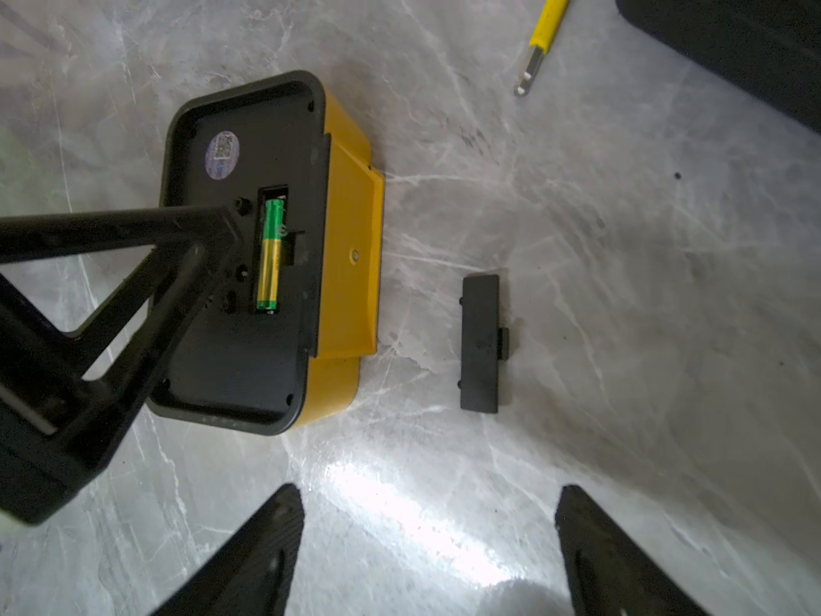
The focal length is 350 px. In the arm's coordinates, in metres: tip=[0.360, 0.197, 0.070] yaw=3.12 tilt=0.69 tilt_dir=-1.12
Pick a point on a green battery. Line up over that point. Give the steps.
Green battery: at (273, 229)
Where the gripper would land: (477, 451)
Offset right in the picture ≈ -0.083 m
Offset up in the picture ≈ 0.090 m
Picture right, in the arm's axes = (cos(yaw), sin(yaw)) = (cos(3.12), sin(3.12)) = (-1.000, 0.022)
Picture up, in the arm's axes = (-sin(yaw), cos(yaw)) = (-0.022, -1.000)
Move = offset right · picture right + offset up · picture up = -0.083 · (-1.000, 0.022) + 0.090 · (-0.022, -1.000) = (0.081, -0.092) m
Target = tip + move = (0.360, 0.197) + (0.081, -0.092) = (0.441, 0.105) m
Distance to move = √(0.081² + (-0.092)²) = 0.123 m
Lined up before moving (within 0.02 m)? 0.123 ≥ 0.02, so no
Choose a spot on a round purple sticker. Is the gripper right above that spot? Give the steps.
Round purple sticker: at (222, 148)
Where the gripper would land: (477, 451)
Offset right in the picture ≈ -0.117 m
Offset up in the picture ≈ 0.133 m
Picture right, in the arm's axes = (cos(yaw), sin(yaw)) = (cos(3.12), sin(3.12)) = (-1.000, 0.022)
Picture up, in the arm's axes = (-sin(yaw), cos(yaw)) = (-0.022, -1.000)
Move = offset right · picture right + offset up · picture up = -0.117 · (-1.000, 0.022) + 0.133 · (-0.022, -1.000) = (0.114, -0.136) m
Target = tip + move = (0.360, 0.197) + (0.114, -0.136) = (0.474, 0.061) m
Distance to move = √(0.114² + (-0.136)²) = 0.177 m
Lined up (within 0.02 m)? 0.177 ≥ 0.02, so no
